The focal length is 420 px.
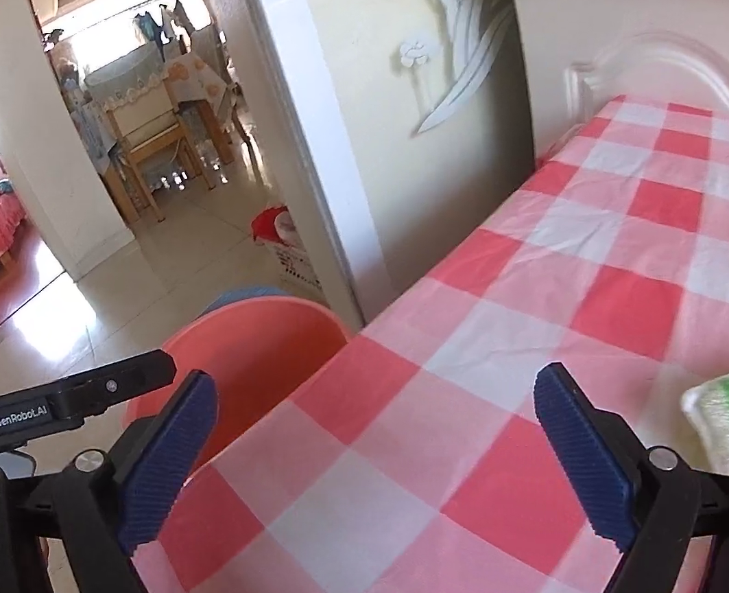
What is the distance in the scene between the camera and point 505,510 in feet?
0.490

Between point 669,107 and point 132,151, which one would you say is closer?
point 669,107

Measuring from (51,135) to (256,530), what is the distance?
225.1cm

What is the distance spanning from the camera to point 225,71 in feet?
7.604

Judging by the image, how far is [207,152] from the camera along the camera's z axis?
2358 mm

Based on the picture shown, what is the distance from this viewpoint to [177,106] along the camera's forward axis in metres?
1.934

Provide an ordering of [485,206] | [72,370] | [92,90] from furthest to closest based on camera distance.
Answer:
[92,90], [72,370], [485,206]

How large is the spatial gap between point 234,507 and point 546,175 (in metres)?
0.323

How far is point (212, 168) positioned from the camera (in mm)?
2430

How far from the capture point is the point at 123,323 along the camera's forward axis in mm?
1468

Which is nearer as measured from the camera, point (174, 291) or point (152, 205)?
point (174, 291)

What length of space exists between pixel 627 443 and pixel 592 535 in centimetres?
8.9

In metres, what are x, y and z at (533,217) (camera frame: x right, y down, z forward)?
(0.120, -0.054, 0.279)

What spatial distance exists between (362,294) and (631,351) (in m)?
0.372

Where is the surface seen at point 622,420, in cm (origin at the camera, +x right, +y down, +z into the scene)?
(5.8, 3.0, 8.0)

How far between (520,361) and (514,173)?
0.589 meters

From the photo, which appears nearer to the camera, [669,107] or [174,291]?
[669,107]

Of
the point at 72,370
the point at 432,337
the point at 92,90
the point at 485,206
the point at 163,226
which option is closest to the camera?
the point at 432,337

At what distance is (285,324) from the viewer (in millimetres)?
414

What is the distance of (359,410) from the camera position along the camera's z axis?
8.26 inches

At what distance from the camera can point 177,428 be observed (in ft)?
0.296

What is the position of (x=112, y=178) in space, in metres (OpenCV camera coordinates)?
(-1.417, -0.620, 1.975)

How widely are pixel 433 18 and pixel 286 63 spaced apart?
25.4cm
